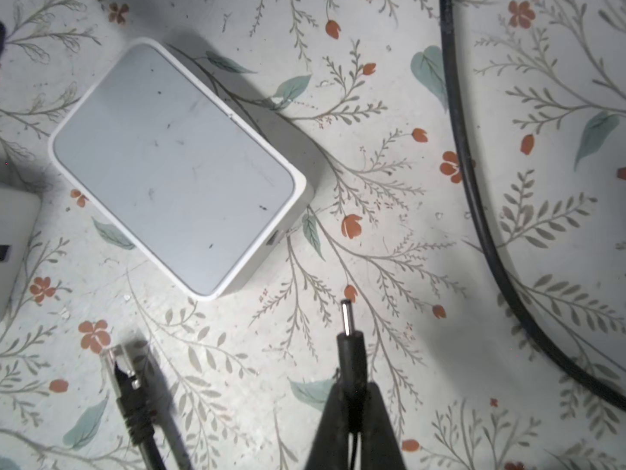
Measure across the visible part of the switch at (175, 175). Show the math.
True span ≈ 7.1 cm
Opposite edges: (124, 233), (234, 110)
Span in pixels = √((234 - 124)² + (233 - 110)²) = 165 px
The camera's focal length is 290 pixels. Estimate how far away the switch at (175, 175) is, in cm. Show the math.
Distance = focal length × true span / span in pixels = 290 × 7.1 / 165 = 12.5 cm
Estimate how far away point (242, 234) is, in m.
0.128
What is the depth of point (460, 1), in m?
0.151
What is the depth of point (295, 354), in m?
0.145
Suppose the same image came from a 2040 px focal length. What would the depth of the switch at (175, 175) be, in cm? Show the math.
Distance = focal length × true span / span in pixels = 2040 × 7.1 / 165 = 87.8 cm
